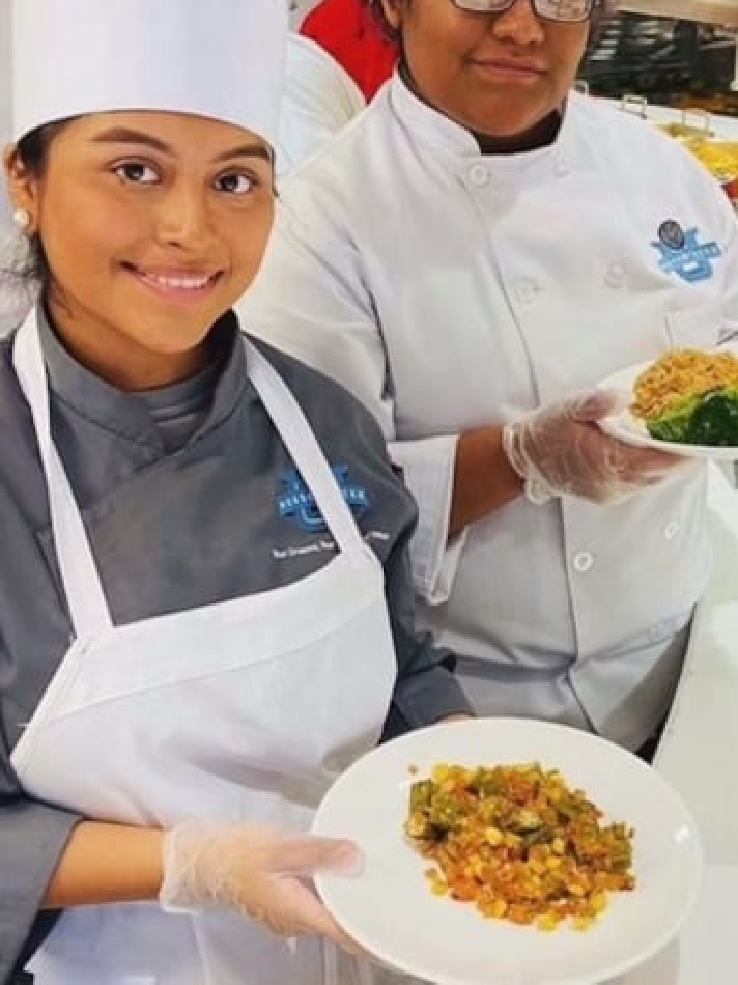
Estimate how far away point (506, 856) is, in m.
0.871
